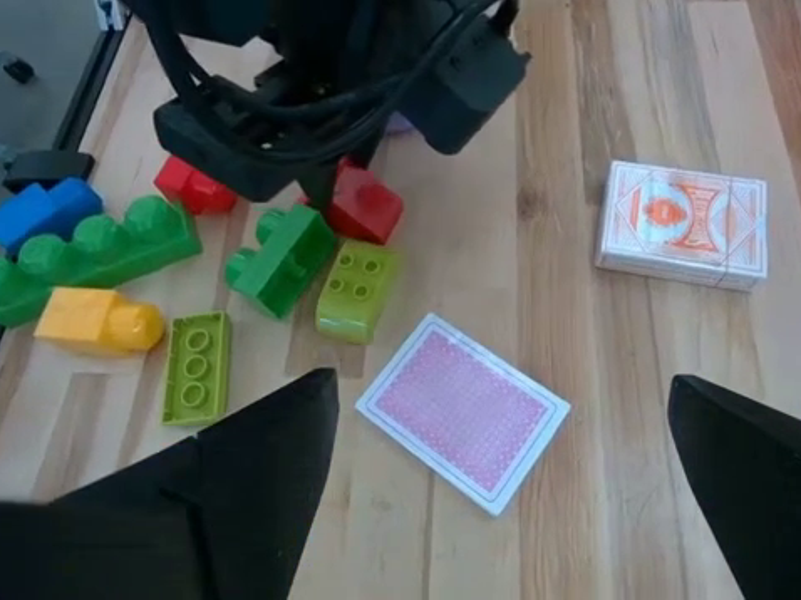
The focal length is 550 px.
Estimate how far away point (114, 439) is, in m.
0.305
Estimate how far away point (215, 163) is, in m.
0.209
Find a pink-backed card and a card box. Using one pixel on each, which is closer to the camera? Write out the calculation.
Pink-backed card: pixel (463, 408), depth ≈ 27.9 cm
Card box: pixel (684, 223), depth ≈ 31.3 cm
Depths: 27.9 < 31.3
Closer to the camera: pink-backed card
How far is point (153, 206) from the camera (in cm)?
32.6
